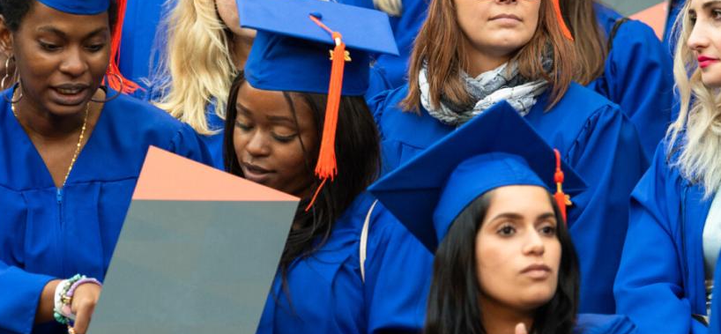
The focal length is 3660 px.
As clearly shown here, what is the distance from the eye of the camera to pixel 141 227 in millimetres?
8165

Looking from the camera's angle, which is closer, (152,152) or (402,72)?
(152,152)

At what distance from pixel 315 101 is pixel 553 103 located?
1.14 metres

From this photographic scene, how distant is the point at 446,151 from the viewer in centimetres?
827

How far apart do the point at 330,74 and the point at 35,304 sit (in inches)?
43.9

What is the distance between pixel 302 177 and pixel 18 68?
781 mm

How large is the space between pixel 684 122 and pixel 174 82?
6.75ft

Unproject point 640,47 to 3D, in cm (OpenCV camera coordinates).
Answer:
(89, -38, 1169)

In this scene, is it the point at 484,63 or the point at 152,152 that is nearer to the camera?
the point at 152,152

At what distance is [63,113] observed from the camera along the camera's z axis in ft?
30.6

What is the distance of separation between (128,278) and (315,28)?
153 centimetres

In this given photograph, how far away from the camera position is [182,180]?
27.2 ft

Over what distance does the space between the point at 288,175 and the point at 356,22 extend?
0.54 meters

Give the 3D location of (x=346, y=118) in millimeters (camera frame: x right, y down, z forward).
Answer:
(-35, -125, 9477)

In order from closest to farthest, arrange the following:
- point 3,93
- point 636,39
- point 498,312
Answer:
1. point 498,312
2. point 3,93
3. point 636,39

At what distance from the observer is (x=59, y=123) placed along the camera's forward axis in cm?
946

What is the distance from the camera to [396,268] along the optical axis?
904 centimetres

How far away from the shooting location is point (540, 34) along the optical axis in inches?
414

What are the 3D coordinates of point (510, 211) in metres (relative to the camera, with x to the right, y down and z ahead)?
(0.33, 0.10, 8.01)

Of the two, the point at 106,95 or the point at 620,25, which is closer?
the point at 106,95

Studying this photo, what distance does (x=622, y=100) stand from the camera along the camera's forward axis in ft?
38.4

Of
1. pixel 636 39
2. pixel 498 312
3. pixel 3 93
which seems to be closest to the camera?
pixel 498 312

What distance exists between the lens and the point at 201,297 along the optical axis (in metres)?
8.07
